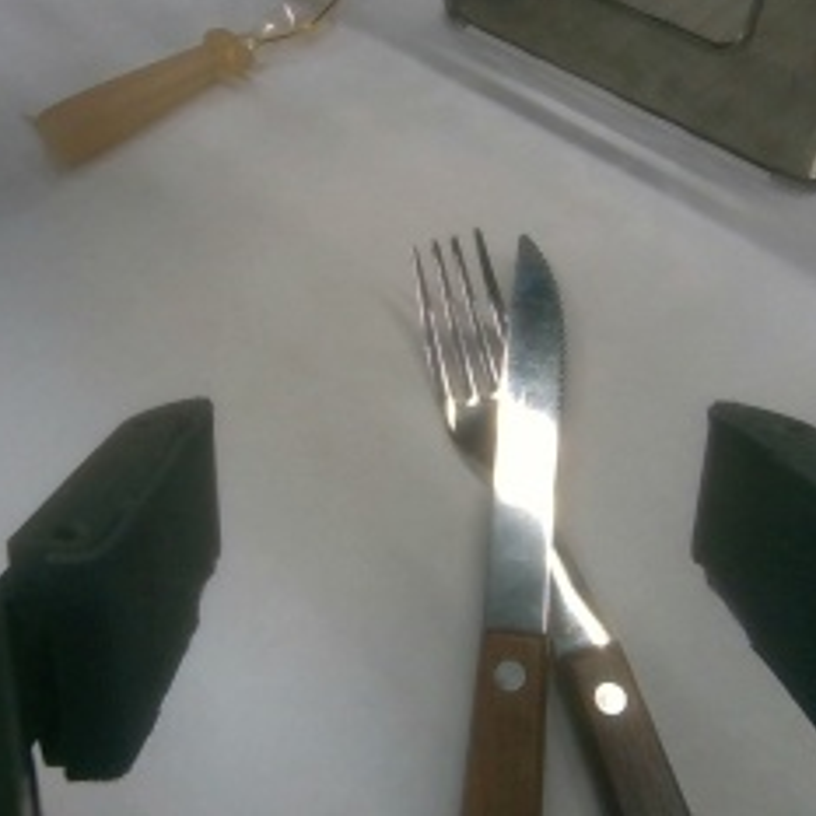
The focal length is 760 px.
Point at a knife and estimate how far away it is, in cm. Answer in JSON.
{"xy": [509, 698], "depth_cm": 14.3}
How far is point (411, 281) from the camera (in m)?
0.215
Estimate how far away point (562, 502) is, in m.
0.176
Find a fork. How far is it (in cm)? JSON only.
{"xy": [464, 316], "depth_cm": 20.6}
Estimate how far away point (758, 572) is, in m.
0.089
